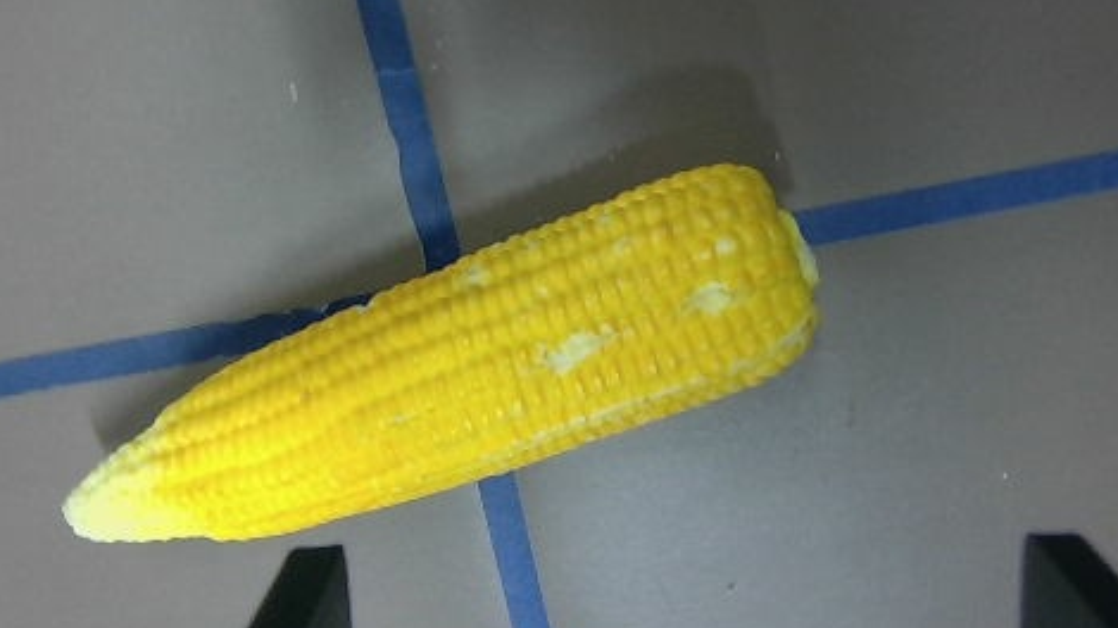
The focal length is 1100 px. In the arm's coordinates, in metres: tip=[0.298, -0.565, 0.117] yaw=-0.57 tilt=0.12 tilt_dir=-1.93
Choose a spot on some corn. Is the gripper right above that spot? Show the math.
Corn: at (657, 300)
Going straight down, the gripper lands at: (643, 359)
Gap right in the image ≈ 0.003 m
Gap up in the image ≈ 0.012 m
Image right, in the arm's axes = (cos(yaw), sin(yaw)) = (cos(-0.57), sin(-0.57)) = (0.842, -0.540)
Image up, in the arm's axes = (-sin(yaw), cos(yaw)) = (0.540, 0.842)
Move = gap right · image right + gap up · image up = 0.003 · (0.842, -0.540) + 0.012 · (0.540, 0.842) = (0.009, 0.008) m
Target = tip + move = (0.298, -0.565) + (0.009, 0.008) = (0.307, -0.557) m
Distance to move = √(0.009² + 0.008²) = 0.012 m
Lined up (within 0.02 m)? 0.012 < 0.02, so yes
